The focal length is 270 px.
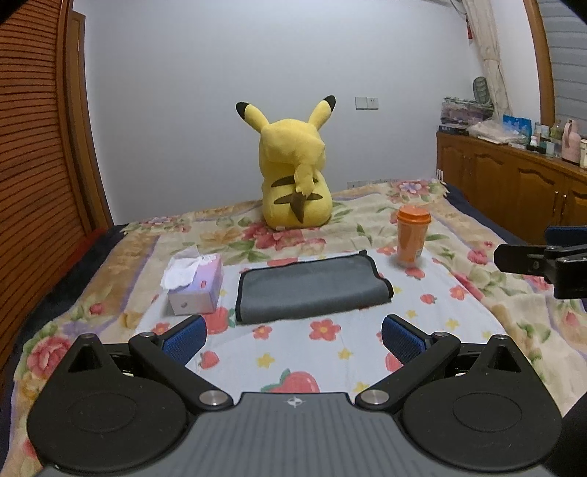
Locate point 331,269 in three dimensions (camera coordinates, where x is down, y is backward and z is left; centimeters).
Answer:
(3.6, -61.0, -7.8)

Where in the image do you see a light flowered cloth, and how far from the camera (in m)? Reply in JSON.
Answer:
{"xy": [330, 352], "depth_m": 0.410}

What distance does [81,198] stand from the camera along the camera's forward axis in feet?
2.453

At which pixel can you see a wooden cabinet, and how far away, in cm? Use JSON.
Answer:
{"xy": [513, 184], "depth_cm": 111.8}

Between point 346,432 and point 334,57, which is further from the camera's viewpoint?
point 334,57

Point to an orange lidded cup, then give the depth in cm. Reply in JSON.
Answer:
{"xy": [412, 234], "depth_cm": 56.2}

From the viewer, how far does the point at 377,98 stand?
1.630 metres

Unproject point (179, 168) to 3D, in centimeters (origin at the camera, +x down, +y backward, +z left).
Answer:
(-58.4, -169.3, 80.3)

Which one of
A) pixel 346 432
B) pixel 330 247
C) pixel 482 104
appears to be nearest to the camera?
pixel 346 432

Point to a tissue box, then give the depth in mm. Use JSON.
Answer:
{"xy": [196, 286], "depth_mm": 498}

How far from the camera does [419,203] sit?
103.6 centimetres

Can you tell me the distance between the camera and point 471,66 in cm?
148.0

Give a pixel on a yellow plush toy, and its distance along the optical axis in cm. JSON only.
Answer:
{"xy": [295, 175], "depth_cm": 79.9}

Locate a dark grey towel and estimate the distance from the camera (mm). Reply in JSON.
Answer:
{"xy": [310, 286], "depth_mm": 554}

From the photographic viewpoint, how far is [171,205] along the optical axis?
1.806 m

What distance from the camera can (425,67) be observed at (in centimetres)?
151.7

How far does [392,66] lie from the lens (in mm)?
1516

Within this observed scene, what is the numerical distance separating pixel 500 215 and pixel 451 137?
0.704 metres

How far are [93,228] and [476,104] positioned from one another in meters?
2.285

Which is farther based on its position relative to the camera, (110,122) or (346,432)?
(110,122)

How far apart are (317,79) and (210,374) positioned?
1.796 meters

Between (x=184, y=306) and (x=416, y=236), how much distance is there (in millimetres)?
508

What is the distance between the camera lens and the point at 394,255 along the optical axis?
26.09 inches
